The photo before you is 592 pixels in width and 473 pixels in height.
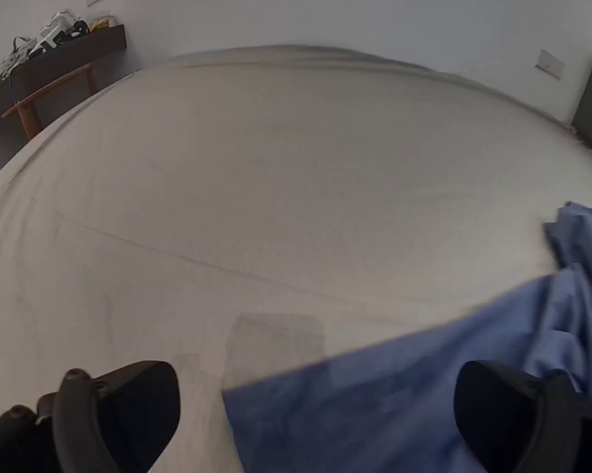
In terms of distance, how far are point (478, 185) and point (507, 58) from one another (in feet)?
3.451

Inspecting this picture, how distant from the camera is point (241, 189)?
221mm

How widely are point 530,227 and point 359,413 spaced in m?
0.257

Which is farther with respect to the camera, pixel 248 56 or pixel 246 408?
pixel 248 56

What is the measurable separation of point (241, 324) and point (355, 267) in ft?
0.266

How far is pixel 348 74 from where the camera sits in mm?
544

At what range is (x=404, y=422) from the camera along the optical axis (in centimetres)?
9.7

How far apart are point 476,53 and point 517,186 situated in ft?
3.055

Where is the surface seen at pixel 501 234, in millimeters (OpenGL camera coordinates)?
(191, 2, -187)

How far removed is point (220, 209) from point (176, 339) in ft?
0.358

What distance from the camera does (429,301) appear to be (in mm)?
146

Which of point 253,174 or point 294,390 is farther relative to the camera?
point 253,174

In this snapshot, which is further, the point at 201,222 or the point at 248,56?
the point at 248,56

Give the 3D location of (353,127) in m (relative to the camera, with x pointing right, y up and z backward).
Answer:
(0.075, 0.146, -0.316)

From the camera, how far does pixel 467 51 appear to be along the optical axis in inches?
27.41

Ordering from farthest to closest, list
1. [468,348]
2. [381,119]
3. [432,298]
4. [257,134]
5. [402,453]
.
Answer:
[381,119] > [257,134] > [432,298] > [468,348] > [402,453]

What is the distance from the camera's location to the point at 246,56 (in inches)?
27.87

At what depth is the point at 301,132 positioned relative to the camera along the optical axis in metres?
0.300

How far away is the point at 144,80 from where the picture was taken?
1.942ft

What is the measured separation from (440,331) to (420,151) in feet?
0.766

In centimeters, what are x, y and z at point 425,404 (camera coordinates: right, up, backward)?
(6.6, -8.8, -10.2)

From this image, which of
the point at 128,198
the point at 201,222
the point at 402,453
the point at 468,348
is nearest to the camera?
the point at 402,453

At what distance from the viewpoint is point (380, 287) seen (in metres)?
0.155
